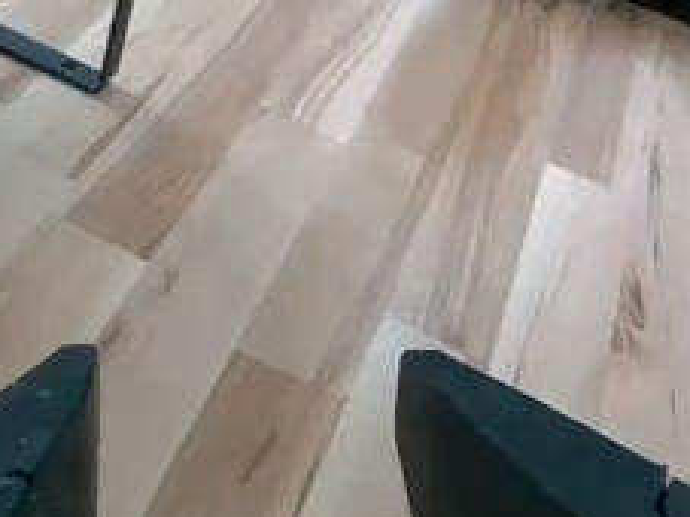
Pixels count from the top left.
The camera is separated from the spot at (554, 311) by 43.5 centimetres.
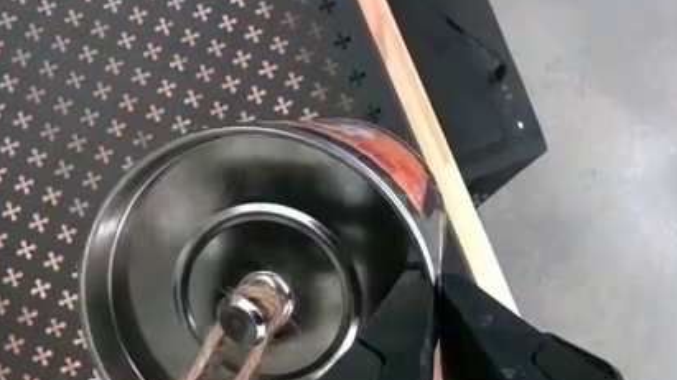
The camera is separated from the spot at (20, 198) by 21.4 centimetres.
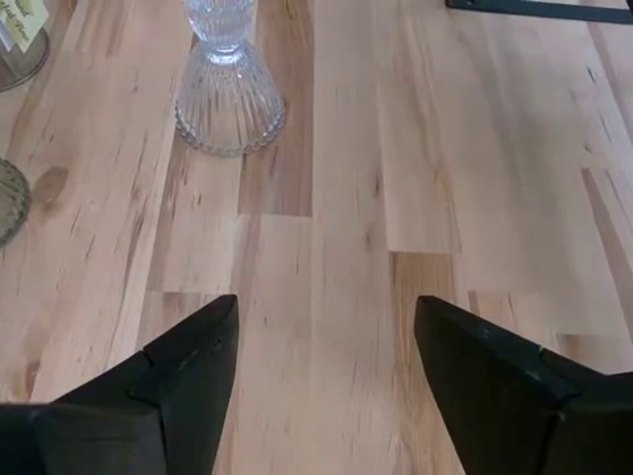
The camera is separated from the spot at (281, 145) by 27.4 centimetres.
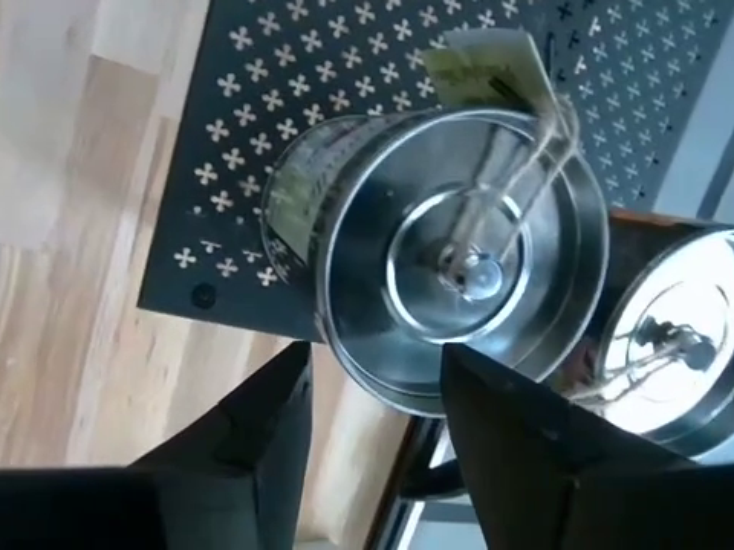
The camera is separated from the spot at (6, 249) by 28.0 centimetres.
